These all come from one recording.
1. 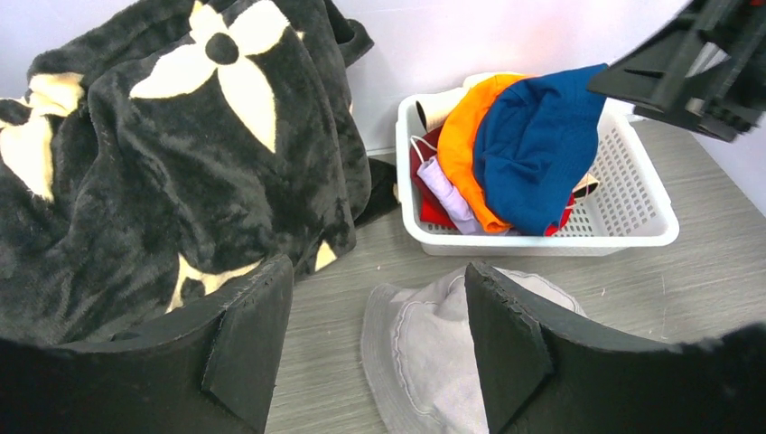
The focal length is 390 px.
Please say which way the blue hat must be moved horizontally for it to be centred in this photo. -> Left.
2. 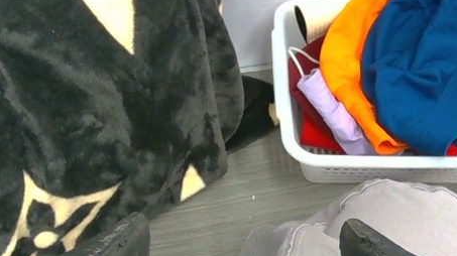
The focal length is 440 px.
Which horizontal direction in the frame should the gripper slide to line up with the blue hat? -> Right.
